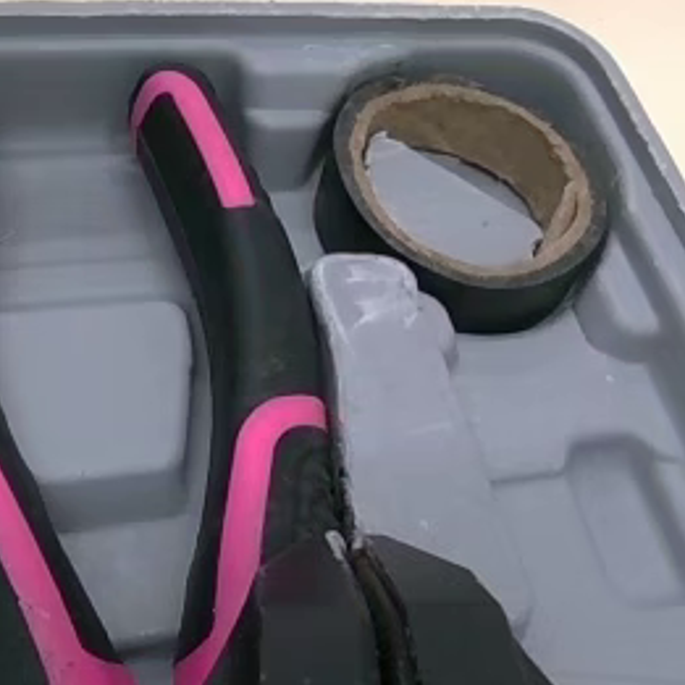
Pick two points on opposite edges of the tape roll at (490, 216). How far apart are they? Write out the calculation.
Physical size ≈ 4.0 cm
Opposite edges: (333, 124), (587, 273)
Apparent size = √((587 − 333)² + (273 − 124)²) = 294 px
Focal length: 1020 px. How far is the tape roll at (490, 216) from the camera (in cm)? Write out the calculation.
Depth = focal length × physical size / apparent size = 1020 × 4.0 / 294 = 13.9 cm
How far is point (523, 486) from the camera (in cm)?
12.5
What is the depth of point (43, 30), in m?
0.138
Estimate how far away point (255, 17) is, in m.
0.142
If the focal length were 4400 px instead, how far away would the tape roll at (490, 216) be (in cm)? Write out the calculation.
Depth = focal length × physical size / apparent size = 4400 × 4.0 / 294 = 59.9 cm
